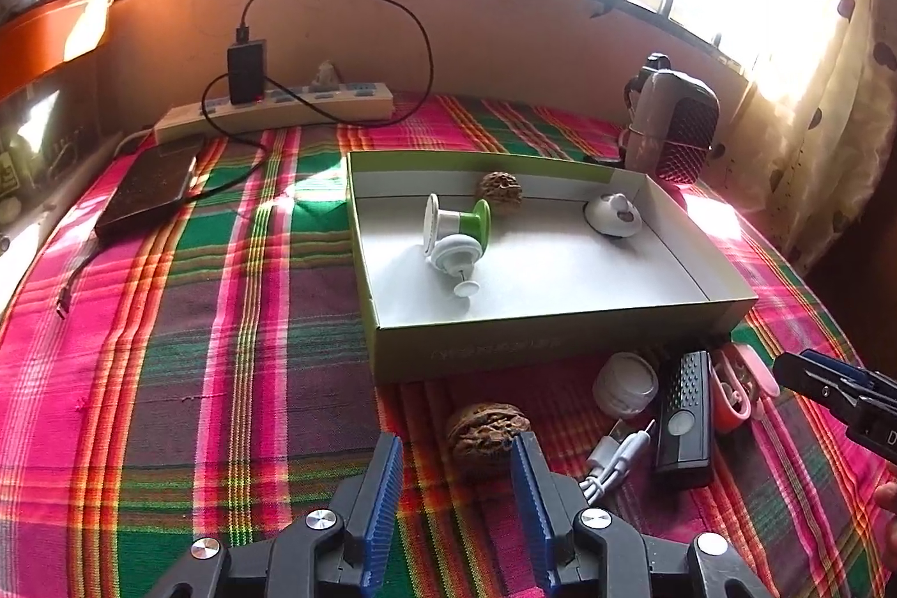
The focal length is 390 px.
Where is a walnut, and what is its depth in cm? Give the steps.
Pixel: (500, 186)
Endpoints: (482, 178), (519, 205)
Size in the image = √((519 − 482)² + (205 − 178)²) = 46 px
Actual size ≈ 2.9 cm
Distance = focal length × actual size / size in the image = 390 × 2.9 / 46 = 24.6 cm
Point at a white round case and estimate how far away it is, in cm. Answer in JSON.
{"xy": [625, 386], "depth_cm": 15.6}
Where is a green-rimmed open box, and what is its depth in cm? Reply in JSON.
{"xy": [552, 344], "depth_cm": 16.5}
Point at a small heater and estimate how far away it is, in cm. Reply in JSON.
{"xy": [673, 121], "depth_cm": 28.7}
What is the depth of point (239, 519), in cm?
11.2
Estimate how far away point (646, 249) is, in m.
0.266
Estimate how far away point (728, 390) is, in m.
0.174
